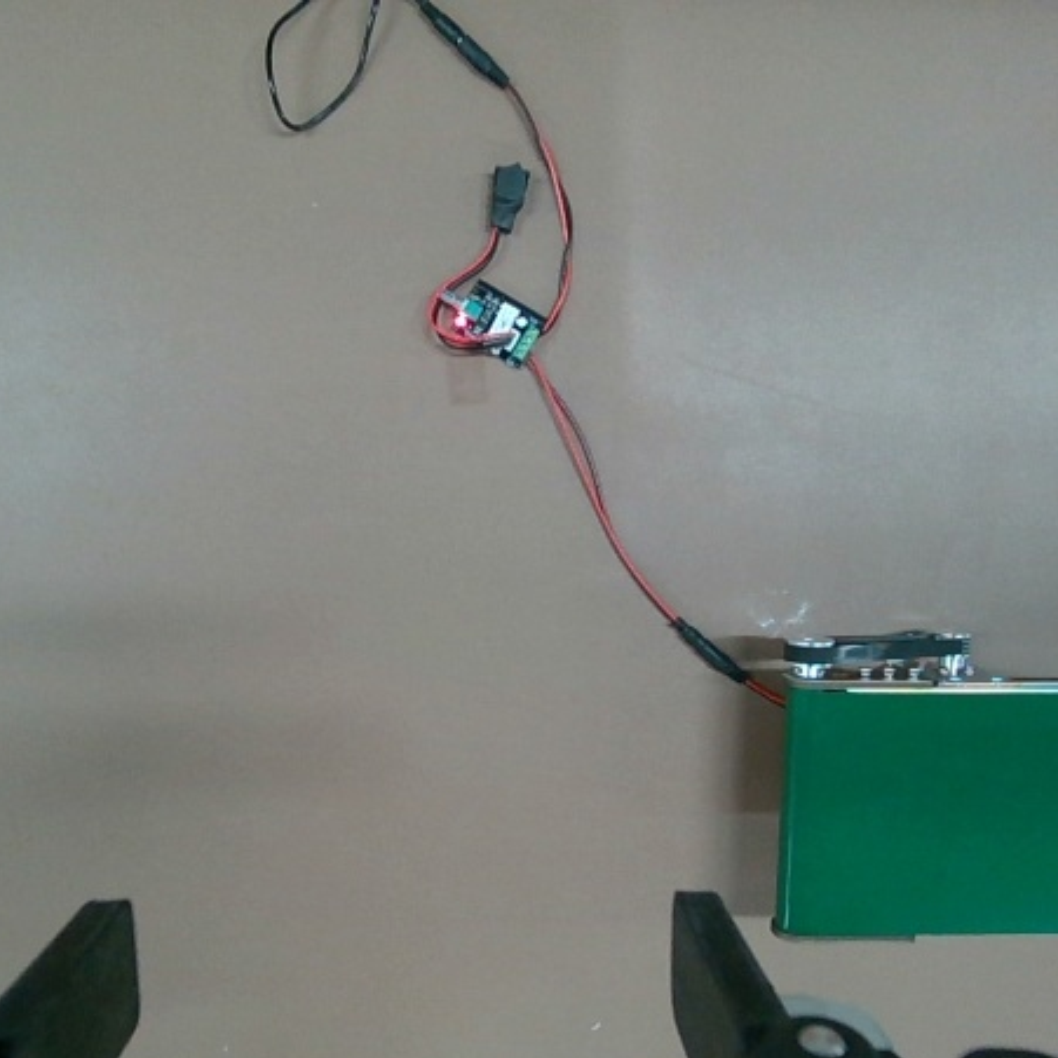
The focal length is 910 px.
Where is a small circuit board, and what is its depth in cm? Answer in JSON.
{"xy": [489, 310], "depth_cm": 55.2}
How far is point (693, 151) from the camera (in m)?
0.553
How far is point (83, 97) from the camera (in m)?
0.543
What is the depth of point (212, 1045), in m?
0.609
